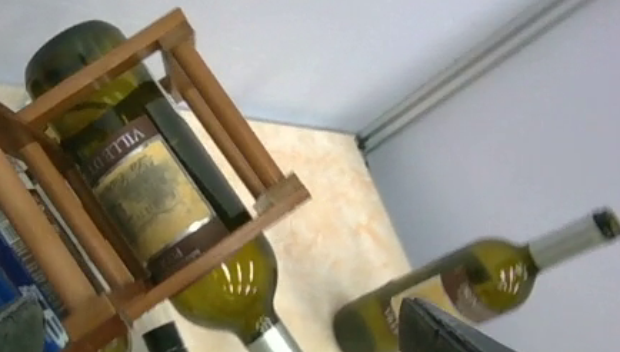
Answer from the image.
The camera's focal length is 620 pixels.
How far is the spot at <76, 284> located from the spot at <396, 110> in mm? Leave out the unit.
787
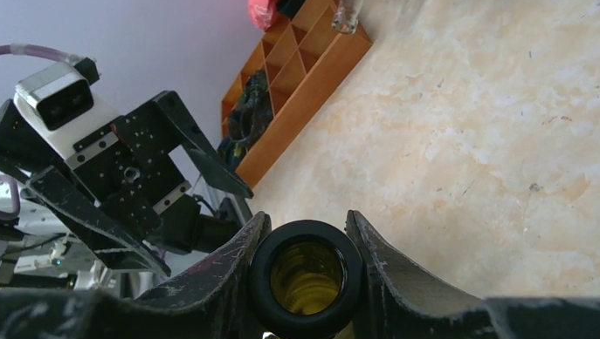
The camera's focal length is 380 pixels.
How far is the spot at <308, 59> located from the spot at <451, 270> in mm? Leave out the unit.
382
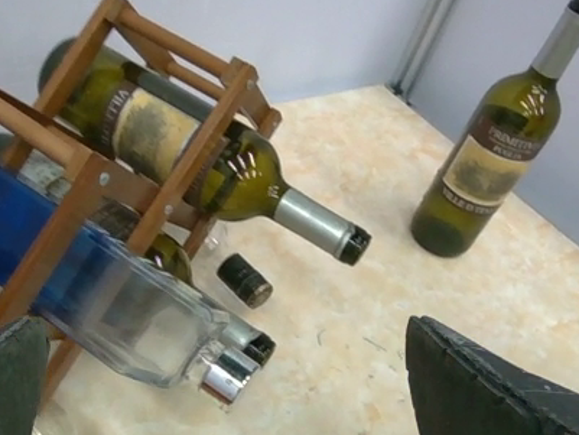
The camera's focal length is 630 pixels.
How far is the spot at <28, 398> located from the spot at <217, 211> in mm? Leave out the unit.
337
